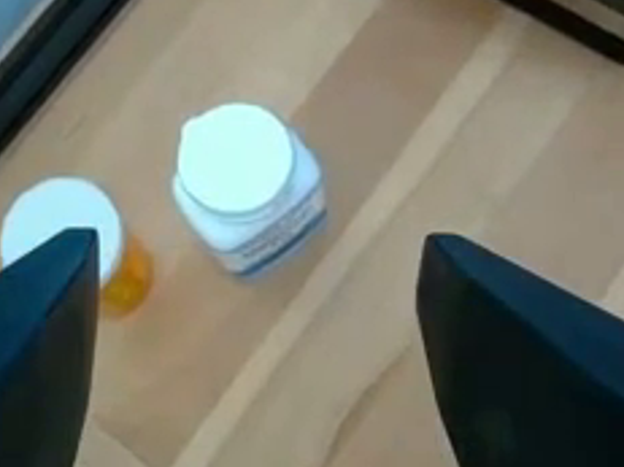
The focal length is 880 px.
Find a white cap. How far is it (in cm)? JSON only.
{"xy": [63, 206], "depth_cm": 31.5}
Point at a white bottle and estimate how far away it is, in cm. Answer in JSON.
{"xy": [249, 187], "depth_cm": 28.9}
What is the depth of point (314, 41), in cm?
39.3
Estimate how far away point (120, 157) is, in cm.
39.1
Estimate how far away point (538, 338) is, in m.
0.076
